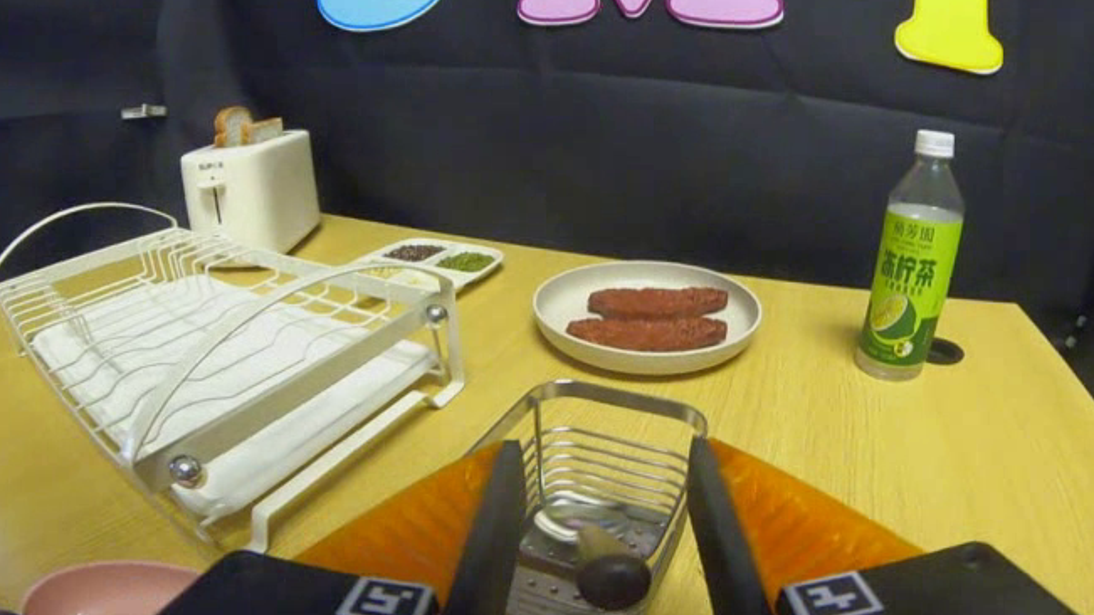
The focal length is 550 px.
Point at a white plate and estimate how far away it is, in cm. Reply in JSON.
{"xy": [558, 299], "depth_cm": 48.3}
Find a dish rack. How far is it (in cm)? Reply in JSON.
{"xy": [237, 358], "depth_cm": 34.9}
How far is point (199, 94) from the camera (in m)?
0.807
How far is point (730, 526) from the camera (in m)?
0.097
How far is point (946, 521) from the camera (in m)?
0.216
